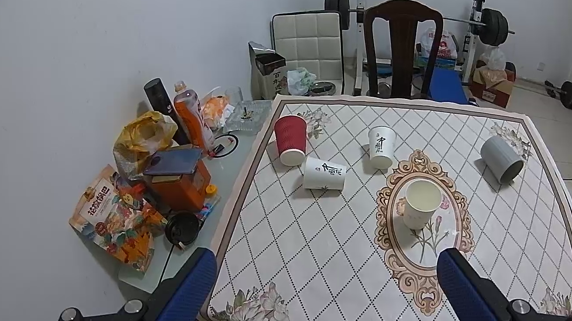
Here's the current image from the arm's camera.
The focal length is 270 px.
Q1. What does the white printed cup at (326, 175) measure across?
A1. 2.3 in.

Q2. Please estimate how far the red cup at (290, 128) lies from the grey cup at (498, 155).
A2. 20.0 in.

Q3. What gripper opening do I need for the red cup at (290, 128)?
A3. 2.8 in.

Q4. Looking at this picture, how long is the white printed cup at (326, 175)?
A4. 3.3 in.

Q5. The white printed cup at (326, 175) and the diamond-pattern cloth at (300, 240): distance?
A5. 5.7 in.

